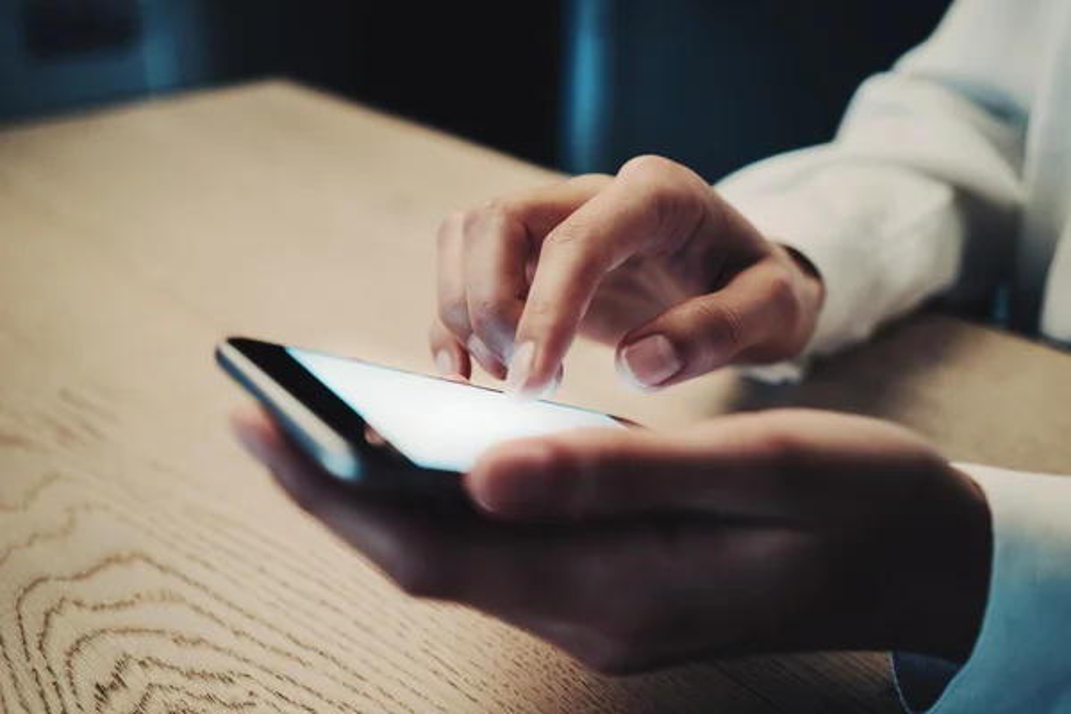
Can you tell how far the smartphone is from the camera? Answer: That's 439mm.
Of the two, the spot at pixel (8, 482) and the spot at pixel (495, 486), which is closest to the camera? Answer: The spot at pixel (495, 486) is the nearer one.
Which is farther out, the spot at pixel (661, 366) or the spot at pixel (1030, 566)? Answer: I think the spot at pixel (661, 366).
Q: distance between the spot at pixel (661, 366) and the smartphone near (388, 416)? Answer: About 130mm, straight-line.
